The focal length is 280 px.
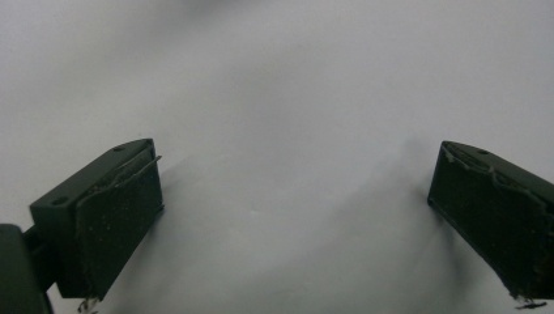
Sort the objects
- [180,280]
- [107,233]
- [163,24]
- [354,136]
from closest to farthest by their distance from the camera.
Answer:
1. [107,233]
2. [180,280]
3. [354,136]
4. [163,24]

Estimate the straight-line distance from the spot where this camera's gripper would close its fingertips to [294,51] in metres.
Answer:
0.05

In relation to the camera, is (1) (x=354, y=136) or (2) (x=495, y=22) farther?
(2) (x=495, y=22)

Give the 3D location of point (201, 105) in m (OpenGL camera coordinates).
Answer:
(-0.029, 0.020, -0.110)

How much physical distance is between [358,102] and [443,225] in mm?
53

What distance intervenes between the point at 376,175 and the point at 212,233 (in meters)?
0.06

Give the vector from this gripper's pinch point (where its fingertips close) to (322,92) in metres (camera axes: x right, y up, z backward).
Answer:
(0.008, 0.028, -0.003)

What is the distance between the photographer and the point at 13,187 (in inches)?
3.76

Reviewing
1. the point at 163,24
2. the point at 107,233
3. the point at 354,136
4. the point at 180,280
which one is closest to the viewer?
the point at 107,233

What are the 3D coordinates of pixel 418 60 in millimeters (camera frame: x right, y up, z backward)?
(61, 42, -122)

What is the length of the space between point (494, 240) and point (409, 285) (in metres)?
0.03

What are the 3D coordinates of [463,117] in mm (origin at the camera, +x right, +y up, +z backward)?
(73, 16, -111)

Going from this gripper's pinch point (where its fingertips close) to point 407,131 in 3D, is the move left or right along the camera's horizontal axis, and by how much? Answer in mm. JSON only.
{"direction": "right", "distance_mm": 40}

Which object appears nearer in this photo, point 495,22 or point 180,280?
point 180,280

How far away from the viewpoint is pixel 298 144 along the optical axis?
104 millimetres

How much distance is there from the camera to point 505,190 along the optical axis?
62 millimetres

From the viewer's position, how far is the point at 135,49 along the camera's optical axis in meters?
0.12

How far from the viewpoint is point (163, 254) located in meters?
0.09

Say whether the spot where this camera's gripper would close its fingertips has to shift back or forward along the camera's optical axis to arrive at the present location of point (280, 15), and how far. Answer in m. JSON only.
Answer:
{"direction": "forward", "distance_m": 0.020}

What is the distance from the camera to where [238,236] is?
0.297ft

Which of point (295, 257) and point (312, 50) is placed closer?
point (295, 257)

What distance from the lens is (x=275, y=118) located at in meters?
0.11

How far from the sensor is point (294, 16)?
0.13m

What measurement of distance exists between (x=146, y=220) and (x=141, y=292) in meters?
0.02

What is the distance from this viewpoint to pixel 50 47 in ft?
0.40

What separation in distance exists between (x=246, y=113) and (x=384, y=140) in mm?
53
